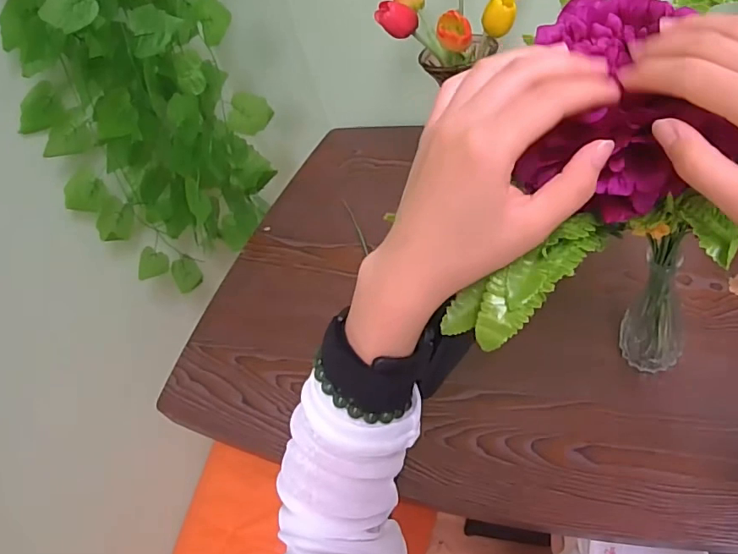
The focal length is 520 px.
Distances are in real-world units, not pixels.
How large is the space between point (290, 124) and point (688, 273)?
29.85 inches

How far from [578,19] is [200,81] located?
0.64 m

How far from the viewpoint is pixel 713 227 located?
0.20 m

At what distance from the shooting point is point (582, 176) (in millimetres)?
215

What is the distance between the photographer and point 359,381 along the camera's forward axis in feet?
0.90

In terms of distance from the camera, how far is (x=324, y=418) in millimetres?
287

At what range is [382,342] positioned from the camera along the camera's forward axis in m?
0.26

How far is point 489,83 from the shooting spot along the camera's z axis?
0.714ft

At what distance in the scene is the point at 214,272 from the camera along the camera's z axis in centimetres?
92.4

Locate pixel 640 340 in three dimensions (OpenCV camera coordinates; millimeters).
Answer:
(254, 61, 439)

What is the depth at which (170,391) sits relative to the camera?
26.68 inches

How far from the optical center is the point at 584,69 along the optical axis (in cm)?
21.3

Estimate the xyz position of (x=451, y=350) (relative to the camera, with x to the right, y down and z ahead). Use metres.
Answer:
(0.049, 0.045, 0.310)

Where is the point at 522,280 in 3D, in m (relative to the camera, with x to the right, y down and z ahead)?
(0.078, 0.002, 0.256)
